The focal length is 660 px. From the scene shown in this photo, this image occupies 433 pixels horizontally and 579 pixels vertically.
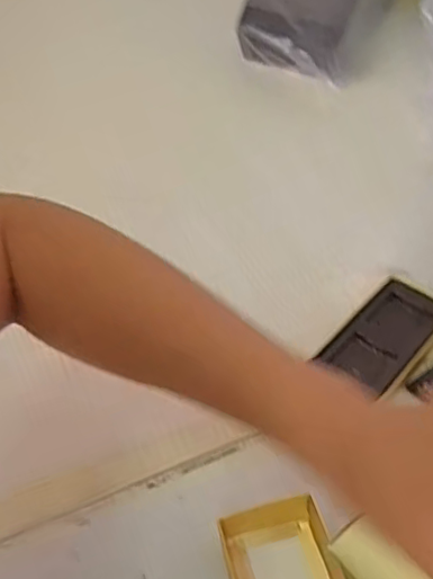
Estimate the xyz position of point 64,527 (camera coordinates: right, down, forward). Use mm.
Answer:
(-88, 144, 396)

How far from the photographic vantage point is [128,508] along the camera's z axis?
40.2 cm

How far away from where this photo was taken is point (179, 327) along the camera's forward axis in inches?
12.72

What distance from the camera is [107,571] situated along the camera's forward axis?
371 mm

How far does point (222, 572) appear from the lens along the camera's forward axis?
0.366m

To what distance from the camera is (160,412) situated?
17.62 inches

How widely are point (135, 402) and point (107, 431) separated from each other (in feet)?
0.088

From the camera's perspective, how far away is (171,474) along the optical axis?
16.36 inches

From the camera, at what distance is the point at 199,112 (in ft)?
3.372

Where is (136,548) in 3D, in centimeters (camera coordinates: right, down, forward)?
(-4.5, 15.1, 37.9)

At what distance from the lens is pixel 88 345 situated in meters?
0.349

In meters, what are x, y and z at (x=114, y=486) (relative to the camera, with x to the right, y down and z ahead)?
(-0.062, 0.125, 0.414)

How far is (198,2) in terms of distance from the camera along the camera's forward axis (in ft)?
3.376
